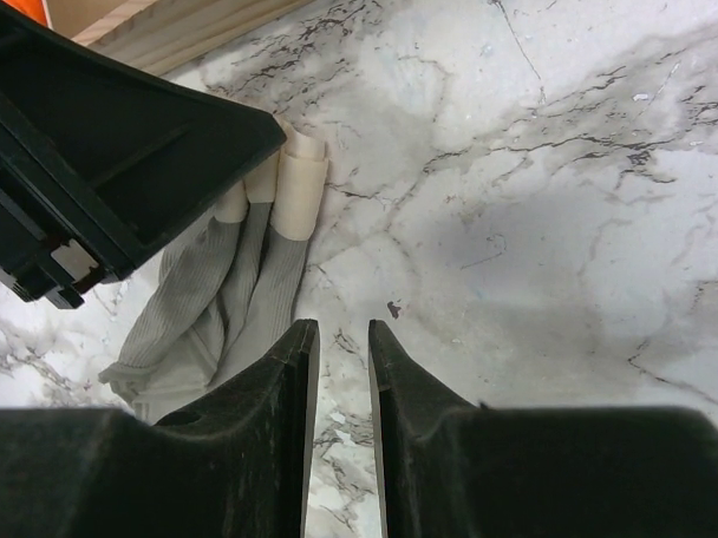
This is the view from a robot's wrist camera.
Q: please estimate depth for pixel (379, 161)
A: Around 18.9 cm.
Q: So how far away from us is pixel (644, 122) in this picture?
A: Approximately 13.9 cm.
Q: How far is pixel (437, 350) from me, looking through this camera?
A: Maybe 19.2 cm.
